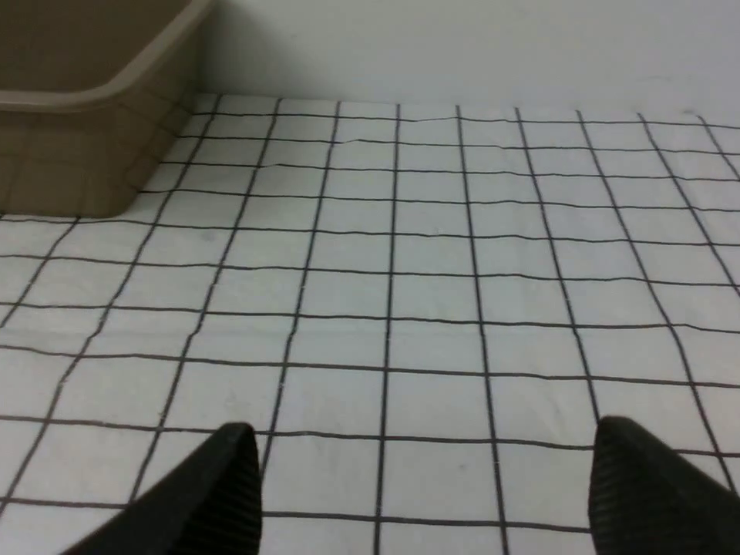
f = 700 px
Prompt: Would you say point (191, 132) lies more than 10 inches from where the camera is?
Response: yes

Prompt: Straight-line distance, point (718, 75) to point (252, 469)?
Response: about 21.5 inches

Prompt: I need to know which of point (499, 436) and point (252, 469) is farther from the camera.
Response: point (499, 436)

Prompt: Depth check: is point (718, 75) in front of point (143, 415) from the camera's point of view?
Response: no

